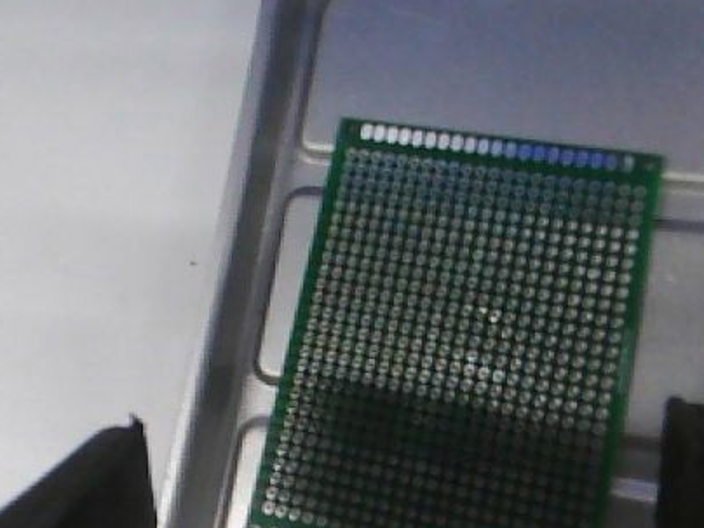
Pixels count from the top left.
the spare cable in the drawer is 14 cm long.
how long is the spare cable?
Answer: 14 cm
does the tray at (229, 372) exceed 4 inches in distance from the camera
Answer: Yes.
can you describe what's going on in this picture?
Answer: a green perforated circuit board is lying at a slight tilt on a silvery metal surface with raised ridges. there's a plain pale surface on the left, and dark gripper fingers poke in at the lower corners. a shadow falls across the lower part of the board.
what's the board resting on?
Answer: a grey, metallic tray-like surface
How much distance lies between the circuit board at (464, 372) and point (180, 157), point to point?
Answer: 3.0 inches.
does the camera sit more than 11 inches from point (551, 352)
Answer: No.
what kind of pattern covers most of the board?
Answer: a grid of small round holes
